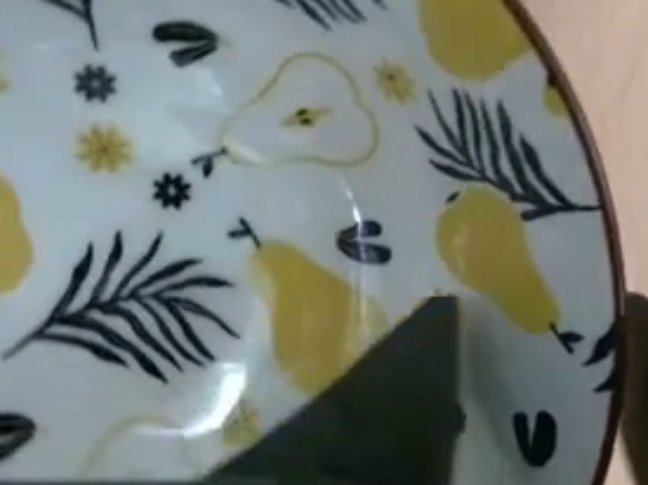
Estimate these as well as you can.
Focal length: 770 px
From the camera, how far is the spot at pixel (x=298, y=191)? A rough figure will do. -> 5 inches
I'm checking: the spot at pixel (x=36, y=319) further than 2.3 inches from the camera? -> yes
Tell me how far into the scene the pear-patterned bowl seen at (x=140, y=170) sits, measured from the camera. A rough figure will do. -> 5 inches
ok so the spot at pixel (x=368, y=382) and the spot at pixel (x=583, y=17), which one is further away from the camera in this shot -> the spot at pixel (x=583, y=17)
